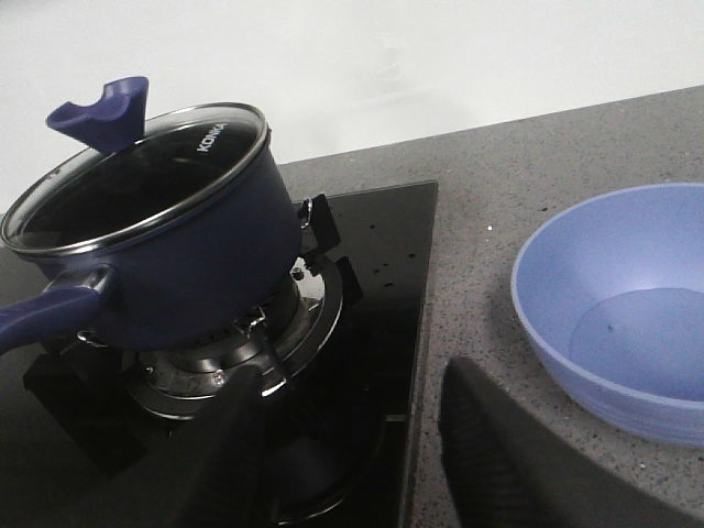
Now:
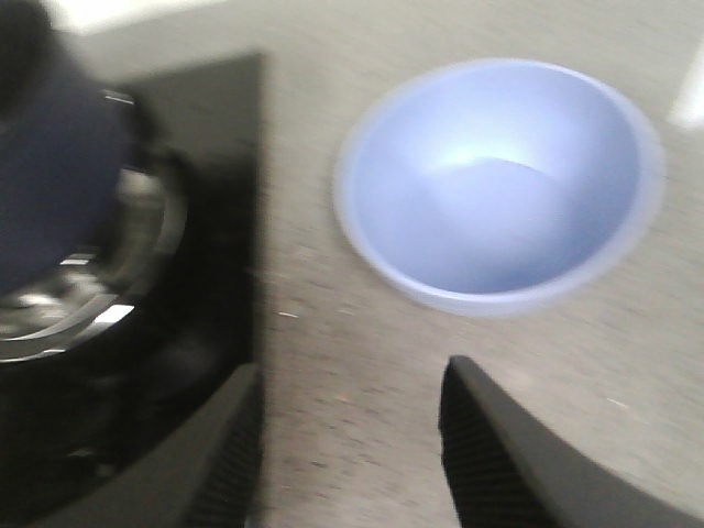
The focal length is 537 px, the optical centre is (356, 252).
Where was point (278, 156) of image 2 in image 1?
[438, 271]
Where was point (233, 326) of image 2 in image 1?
[377, 421]
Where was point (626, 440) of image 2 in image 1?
out of view
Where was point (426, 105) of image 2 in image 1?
[606, 224]
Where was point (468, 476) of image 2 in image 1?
on the gripper
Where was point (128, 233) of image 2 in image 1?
[289, 320]
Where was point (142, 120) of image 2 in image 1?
[321, 225]
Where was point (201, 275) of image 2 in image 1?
[351, 368]
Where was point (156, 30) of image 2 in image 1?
[339, 165]
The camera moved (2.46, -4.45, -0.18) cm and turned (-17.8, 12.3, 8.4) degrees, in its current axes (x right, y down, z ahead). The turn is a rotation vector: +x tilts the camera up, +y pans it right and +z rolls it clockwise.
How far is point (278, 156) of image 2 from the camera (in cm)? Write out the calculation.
Match in image 1: (438, 271)
Lens distortion: small
With the camera's turn undone = (438, 271) rotated by (17.8, -12.3, -8.4) degrees = (312, 97)
Shift in y = 97 − 156 = -59 px
Pixels from centre = 97 − 252 = -155 px
Depth = (focal length × move down − pixels from centre × move ahead) / shift = (537 × (-4.45) − (-155) × (-0.18)) / (-59) = (-2389.65 − 27.9) / (-59) = -2417.55 / (-59) = 41.0 cm
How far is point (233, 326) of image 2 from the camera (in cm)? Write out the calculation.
Match in image 1: (377, 421)
Lens distortion: small
With the camera's turn undone = (377, 421) rotated by (17.8, -12.3, -8.4) degrees = (274, 253)
Shift in y = 253 − 326 = -73 px
Pixels from centre = 253 − 252 = 1 px
Depth = (focal length × move down − pixels from centre × move ahead) / shift = (537 × (-4.45) − 1 × (-0.18)) / (-73) = (-2389.65 − (-0.18)) / (-73) = -2389.47 / (-73) = 32.7 cm
